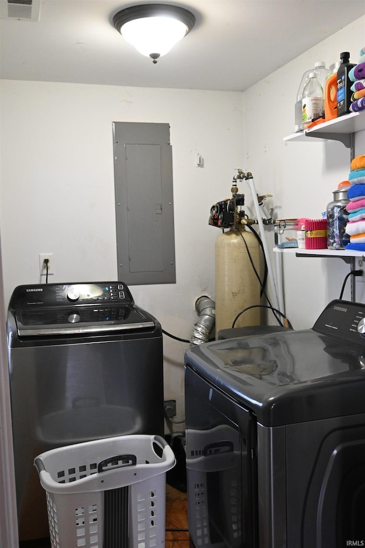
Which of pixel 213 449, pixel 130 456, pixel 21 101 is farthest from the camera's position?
pixel 21 101

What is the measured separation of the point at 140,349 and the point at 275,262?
3.26ft

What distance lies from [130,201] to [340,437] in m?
2.00

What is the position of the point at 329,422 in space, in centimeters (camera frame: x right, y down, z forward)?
(38, 38, 124)

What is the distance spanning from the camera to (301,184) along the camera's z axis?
241 centimetres

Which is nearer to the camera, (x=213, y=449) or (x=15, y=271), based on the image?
(x=213, y=449)

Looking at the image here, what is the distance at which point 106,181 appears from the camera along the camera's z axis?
2861 millimetres

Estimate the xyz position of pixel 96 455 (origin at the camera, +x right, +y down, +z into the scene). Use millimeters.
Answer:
(-374, 788, 2076)

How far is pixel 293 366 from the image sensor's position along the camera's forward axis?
138 centimetres

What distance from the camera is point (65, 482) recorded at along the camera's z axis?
203 cm

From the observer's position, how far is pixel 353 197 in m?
1.65

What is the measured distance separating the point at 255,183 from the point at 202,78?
686mm

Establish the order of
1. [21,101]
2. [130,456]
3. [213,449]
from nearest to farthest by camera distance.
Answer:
[213,449]
[130,456]
[21,101]

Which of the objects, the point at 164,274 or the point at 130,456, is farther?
the point at 164,274

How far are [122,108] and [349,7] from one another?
1.42m

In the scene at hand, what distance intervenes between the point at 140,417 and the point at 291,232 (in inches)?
44.2

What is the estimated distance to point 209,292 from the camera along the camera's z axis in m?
3.07

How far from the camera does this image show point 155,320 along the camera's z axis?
2.24 metres

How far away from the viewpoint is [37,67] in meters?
2.48

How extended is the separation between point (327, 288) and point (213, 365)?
3.16 feet

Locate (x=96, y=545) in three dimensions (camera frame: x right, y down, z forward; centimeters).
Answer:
(-32, 102, 180)

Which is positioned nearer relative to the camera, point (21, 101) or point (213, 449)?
point (213, 449)

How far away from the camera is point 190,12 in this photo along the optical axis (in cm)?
188
